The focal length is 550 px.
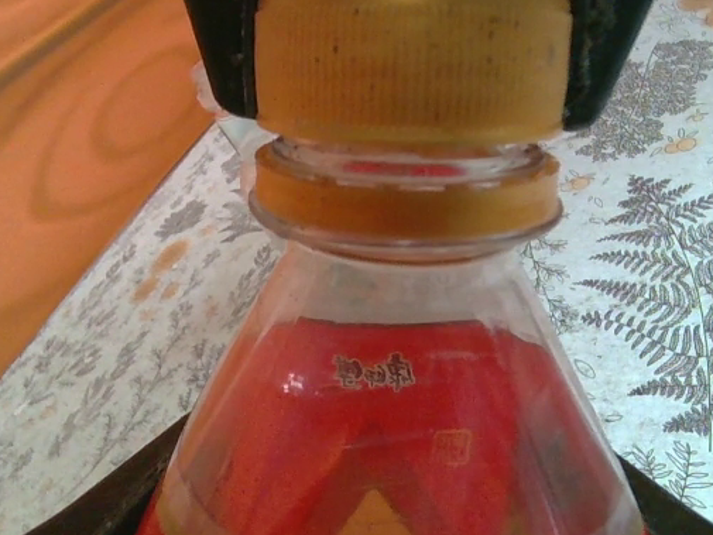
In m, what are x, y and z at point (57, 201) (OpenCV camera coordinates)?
(-0.326, -0.073, 0.599)

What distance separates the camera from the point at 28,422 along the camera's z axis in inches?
16.70

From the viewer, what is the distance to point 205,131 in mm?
723

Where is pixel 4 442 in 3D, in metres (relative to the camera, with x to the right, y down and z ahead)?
(-0.265, 0.132, 0.421)

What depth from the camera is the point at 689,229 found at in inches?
10.39

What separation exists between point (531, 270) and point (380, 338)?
22.9cm

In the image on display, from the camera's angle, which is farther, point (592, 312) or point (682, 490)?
point (592, 312)

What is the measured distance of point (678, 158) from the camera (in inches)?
11.77

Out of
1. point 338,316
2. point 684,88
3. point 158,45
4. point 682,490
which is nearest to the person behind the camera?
point 338,316

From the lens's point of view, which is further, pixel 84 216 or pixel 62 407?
pixel 84 216

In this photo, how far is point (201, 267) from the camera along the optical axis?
467 millimetres

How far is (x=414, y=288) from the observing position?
0.08 meters

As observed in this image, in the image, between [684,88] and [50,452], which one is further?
[50,452]

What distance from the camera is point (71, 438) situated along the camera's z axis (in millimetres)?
384

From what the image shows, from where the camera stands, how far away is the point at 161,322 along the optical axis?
43.4 cm

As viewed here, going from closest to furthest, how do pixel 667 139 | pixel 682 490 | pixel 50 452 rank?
pixel 682 490 → pixel 667 139 → pixel 50 452

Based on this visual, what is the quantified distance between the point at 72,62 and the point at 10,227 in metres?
0.20

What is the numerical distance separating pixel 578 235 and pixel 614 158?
6.4 centimetres

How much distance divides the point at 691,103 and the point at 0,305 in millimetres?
613

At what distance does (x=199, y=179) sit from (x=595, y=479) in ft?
1.92

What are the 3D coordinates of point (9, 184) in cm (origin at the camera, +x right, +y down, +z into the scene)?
(-35.3, -8.5, 55.9)

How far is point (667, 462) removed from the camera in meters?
0.20

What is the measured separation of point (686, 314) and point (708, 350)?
0.02 m
